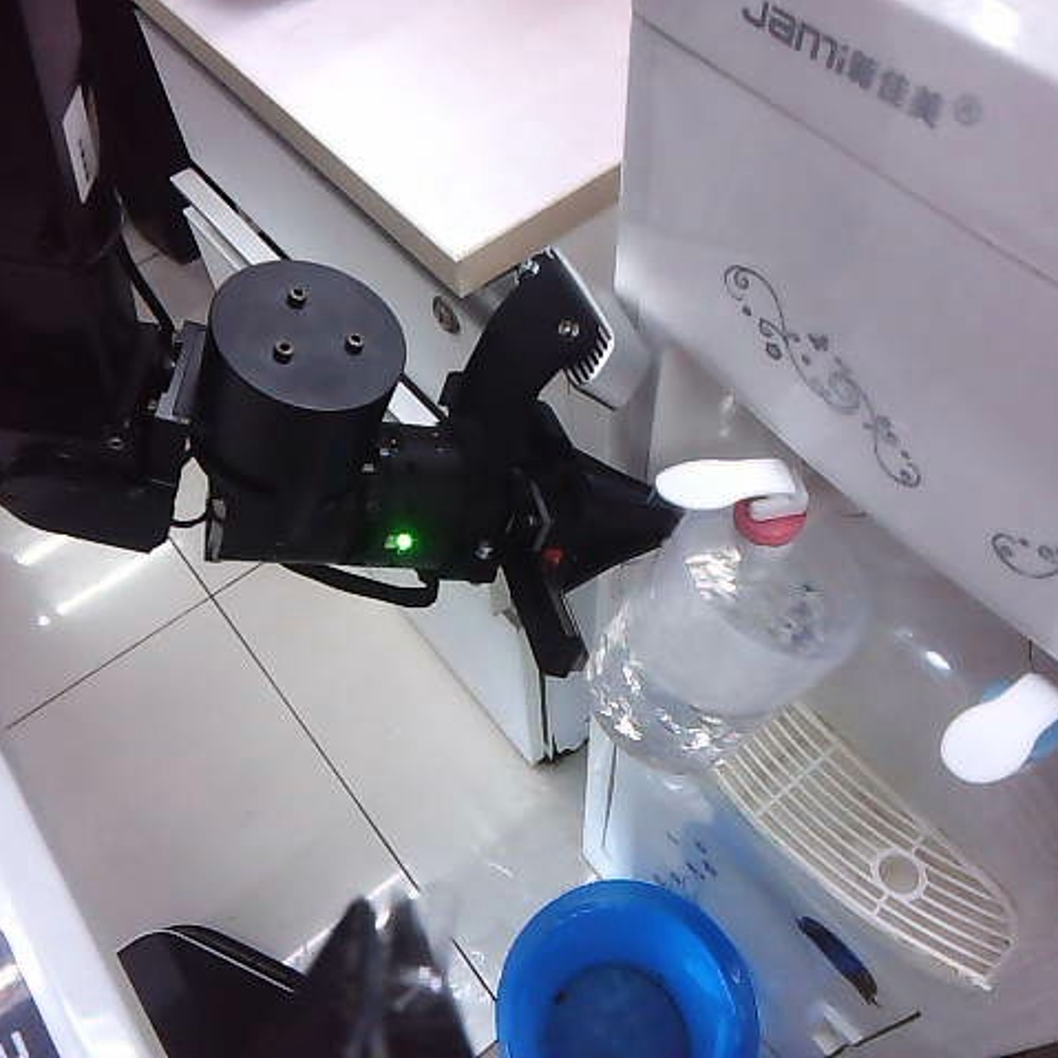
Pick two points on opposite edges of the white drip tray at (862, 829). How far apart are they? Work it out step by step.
Physical span ≈ 5.7 cm
Opposite edges: (833, 898), (913, 813)
Span in the image = √((913 − 833)² + (898 − 813)²) = 117 px
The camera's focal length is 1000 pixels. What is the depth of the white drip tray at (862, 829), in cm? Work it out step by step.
Depth = focal length × physical span / span in the image = 1000 × 5.7 / 117 = 48.7 cm
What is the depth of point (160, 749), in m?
1.216
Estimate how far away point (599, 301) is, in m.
0.351
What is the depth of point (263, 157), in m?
0.653
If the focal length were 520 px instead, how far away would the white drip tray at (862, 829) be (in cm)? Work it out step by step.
Depth = focal length × physical span / span in the image = 520 × 5.7 / 117 = 25.3 cm
